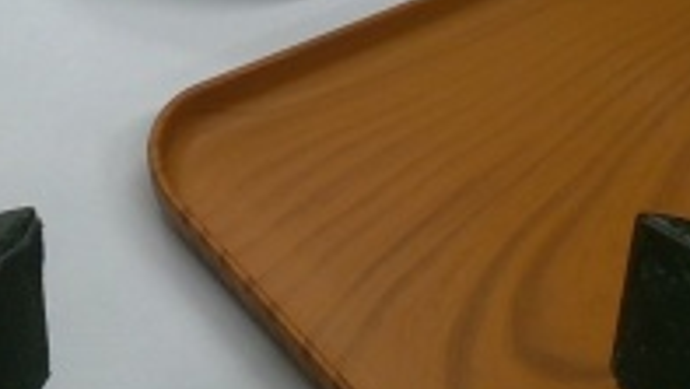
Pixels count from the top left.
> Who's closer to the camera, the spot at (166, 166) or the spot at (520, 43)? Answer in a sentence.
That's the spot at (166, 166).
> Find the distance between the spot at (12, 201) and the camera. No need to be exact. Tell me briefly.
Roughly 195 mm from the viewpoint.
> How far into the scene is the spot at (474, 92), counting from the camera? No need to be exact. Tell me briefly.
Approximately 276 mm.
